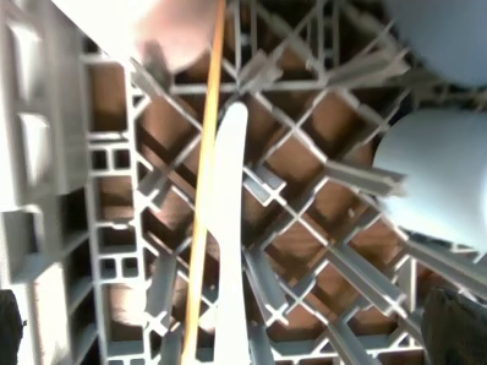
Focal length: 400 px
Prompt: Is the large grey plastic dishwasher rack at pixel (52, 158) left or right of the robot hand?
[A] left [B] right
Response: A

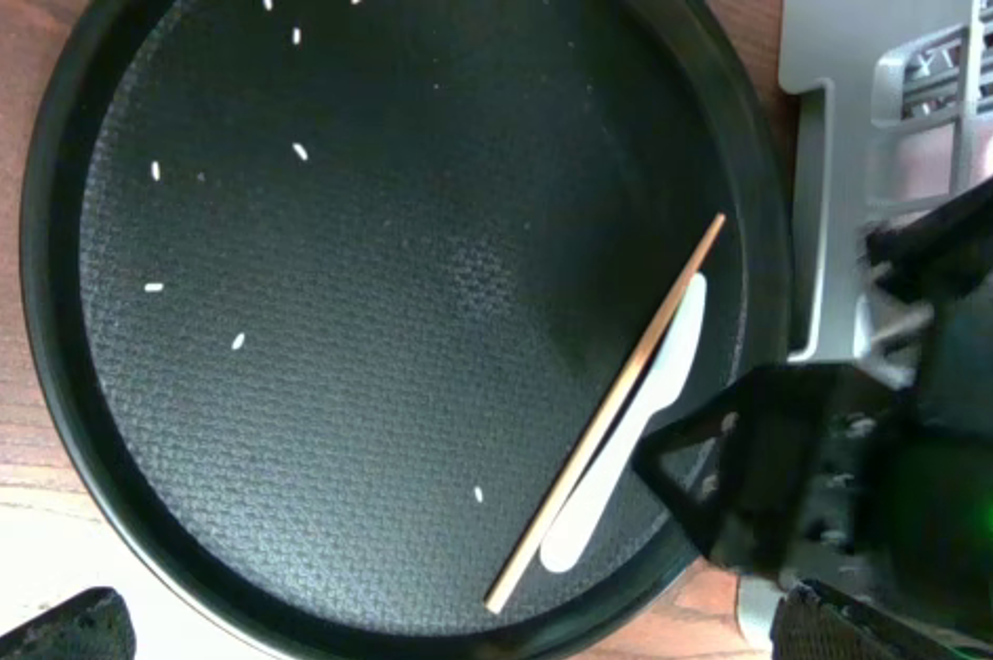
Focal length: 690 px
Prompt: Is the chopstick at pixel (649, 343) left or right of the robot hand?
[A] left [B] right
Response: B

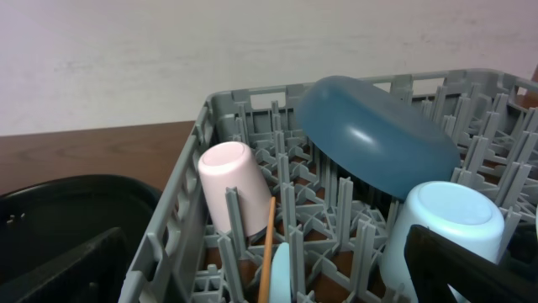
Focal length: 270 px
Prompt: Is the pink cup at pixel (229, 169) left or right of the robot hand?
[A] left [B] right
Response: A

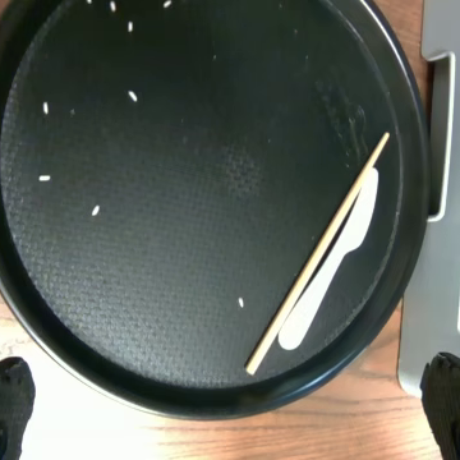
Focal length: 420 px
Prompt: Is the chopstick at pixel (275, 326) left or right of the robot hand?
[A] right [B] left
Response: A

